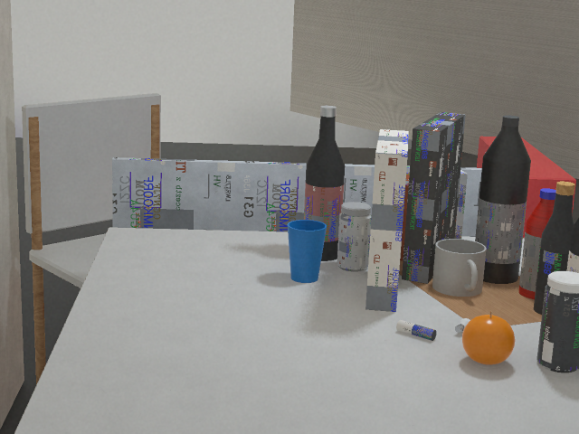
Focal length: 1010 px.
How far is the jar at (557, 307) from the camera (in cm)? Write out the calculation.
Actual span: about 15.1 cm
Opposite edges: (557, 271), (557, 372)
Apparent span = 372 - 271 = 101 px
Distance = focal length * actual span / apparent span = 1010 * 15.1 / 101 = 151.0 cm
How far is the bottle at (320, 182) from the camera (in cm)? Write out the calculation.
Actual span: about 7.2 cm
Opposite edges: (306, 182), (343, 184)
Apparent span = sqrt((343 - 306)^2 + (184 - 182)^2) = 37 px
Distance = focal length * actual span / apparent span = 1010 * 7.2 / 37 = 196.5 cm
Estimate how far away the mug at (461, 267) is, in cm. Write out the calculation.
Actual span: about 8.7 cm
Opposite edges: (434, 265), (483, 269)
Apparent span = sqrt((483 - 434)^2 + (269 - 265)^2) = 49 px
Distance = focal length * actual span / apparent span = 1010 * 8.7 / 49 = 179.3 cm
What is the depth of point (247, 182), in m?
2.295
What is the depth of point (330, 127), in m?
1.946
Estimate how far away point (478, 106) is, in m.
6.230
